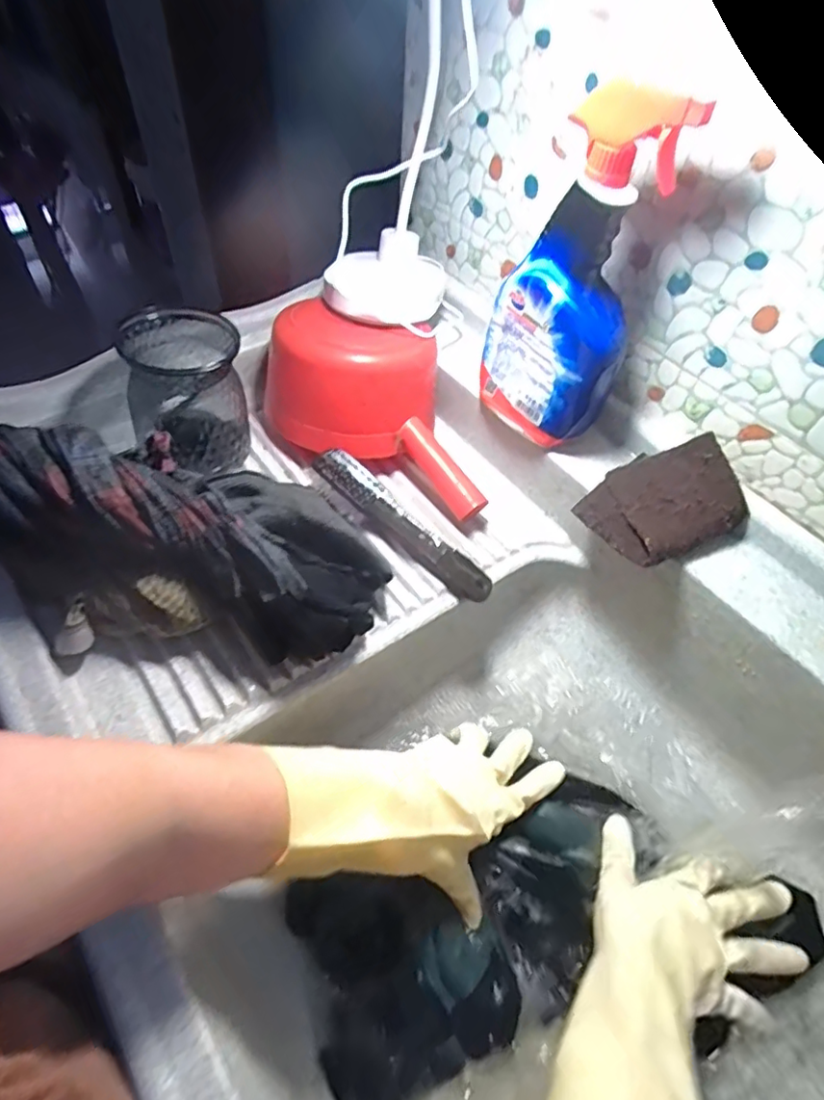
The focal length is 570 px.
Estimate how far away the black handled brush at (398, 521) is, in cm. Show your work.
Opposite edges: (316, 457), (481, 602)
Physical size across the view: about 20.8 cm
Apparent size = sqrt((481 - 316)^2 + (602 - 457)^2) = 220 px
Distance from the camera = focal length * physical size / apparent size = 570 * 20.8 / 220 = 53.9 cm
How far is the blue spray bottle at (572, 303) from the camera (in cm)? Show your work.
Opposite edges: (648, 83), (521, 435)
Physical size across the view: about 31.1 cm
Apparent size = sqrt((648 - 521)^2 + (435 - 83)^2) = 374 px
Distance from the camera = focal length * physical size / apparent size = 570 * 31.1 / 374 = 47.4 cm
